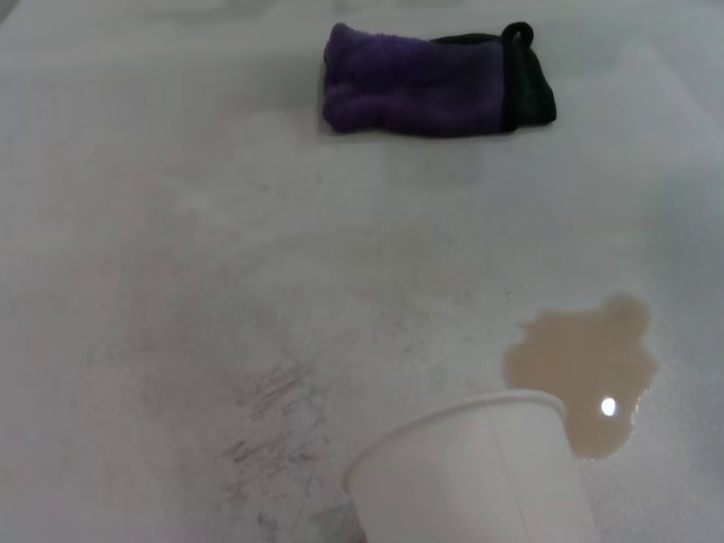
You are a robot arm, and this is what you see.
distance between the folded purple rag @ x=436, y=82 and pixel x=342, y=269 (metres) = 0.136
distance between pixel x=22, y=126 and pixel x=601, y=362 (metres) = 0.375
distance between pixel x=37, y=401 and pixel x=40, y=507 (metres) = 0.051
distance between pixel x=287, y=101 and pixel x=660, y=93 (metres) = 0.222
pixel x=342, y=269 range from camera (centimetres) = 33.6
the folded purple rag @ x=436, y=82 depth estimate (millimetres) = 399
